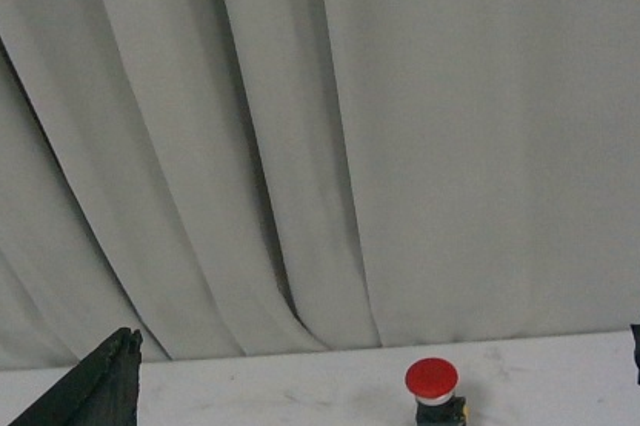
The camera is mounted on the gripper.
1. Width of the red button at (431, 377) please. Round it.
Around 4 centimetres, I'd say.
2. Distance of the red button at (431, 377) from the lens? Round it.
It's 47 centimetres away.
